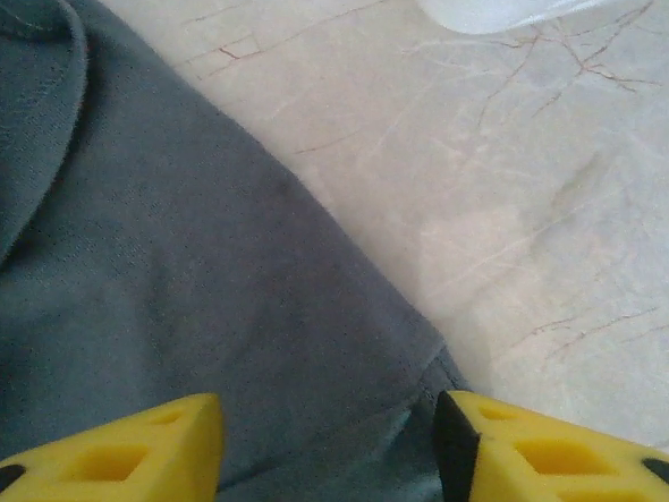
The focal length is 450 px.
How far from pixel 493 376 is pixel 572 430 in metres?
0.037

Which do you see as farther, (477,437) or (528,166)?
(528,166)

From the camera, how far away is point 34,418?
0.109m

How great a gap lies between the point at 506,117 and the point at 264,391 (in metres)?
0.088

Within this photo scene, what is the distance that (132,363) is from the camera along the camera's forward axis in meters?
0.107

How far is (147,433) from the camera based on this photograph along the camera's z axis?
7.2 cm

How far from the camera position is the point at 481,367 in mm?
110

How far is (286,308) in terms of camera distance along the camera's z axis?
0.347 feet

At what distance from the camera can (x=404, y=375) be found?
10.1cm

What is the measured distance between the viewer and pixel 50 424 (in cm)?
10.9

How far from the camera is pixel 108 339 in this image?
107 mm

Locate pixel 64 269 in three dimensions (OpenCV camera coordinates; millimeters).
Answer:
(-65, 4, 106)

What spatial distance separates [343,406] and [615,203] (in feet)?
0.265

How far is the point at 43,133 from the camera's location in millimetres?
107

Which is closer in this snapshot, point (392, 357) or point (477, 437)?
point (477, 437)

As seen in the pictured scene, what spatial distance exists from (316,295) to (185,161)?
0.149 ft

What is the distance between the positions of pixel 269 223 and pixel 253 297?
1.8 centimetres

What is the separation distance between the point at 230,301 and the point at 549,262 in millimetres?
77

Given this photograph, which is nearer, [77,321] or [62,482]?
[62,482]

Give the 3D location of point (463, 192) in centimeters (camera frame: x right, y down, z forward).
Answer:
(3.1, -1.4, 10.9)

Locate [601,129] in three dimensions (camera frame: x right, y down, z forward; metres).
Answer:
(0.064, -0.029, 0.107)
